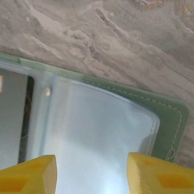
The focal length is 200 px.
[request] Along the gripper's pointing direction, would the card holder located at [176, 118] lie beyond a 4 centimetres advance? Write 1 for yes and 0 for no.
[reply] 0
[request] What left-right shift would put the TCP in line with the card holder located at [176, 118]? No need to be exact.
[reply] right 0.04 metres
